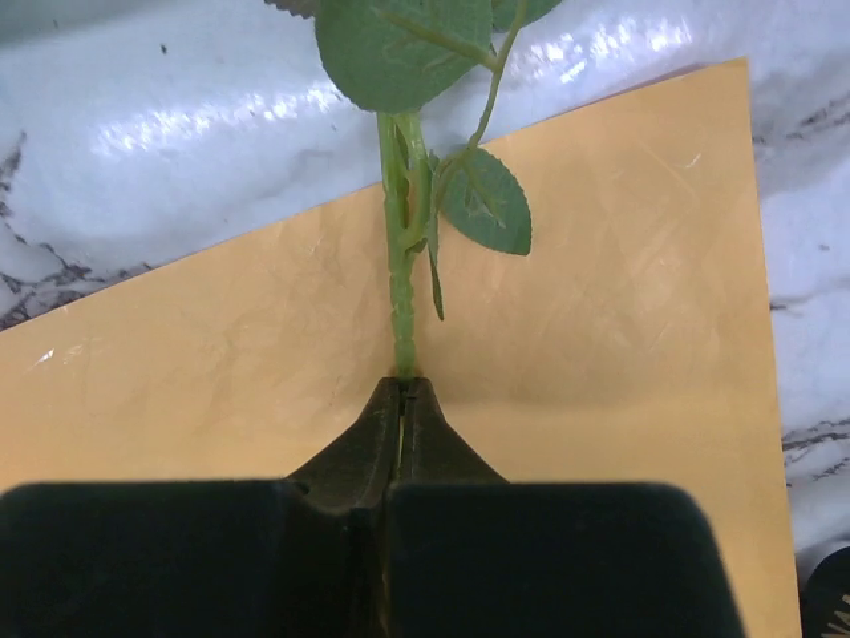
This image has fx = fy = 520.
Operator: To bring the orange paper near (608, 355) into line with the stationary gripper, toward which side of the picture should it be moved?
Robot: left
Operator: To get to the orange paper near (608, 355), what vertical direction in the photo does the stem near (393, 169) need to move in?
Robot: down
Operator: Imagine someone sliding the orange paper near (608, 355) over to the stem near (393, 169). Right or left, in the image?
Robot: left
